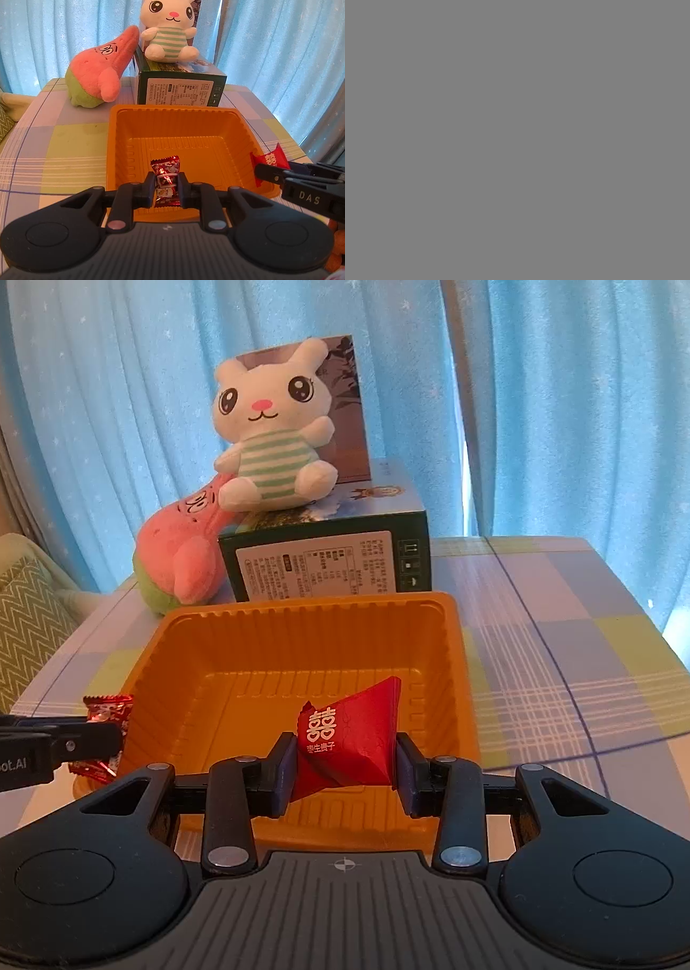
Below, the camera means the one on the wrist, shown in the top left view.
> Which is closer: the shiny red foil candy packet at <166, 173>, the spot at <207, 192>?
spot at <207, 192>
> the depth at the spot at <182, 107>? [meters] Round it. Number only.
0.33
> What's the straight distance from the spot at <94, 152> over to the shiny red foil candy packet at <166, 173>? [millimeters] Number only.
215
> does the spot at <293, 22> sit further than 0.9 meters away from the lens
no
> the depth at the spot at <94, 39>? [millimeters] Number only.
566
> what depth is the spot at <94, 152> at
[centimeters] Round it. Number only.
31
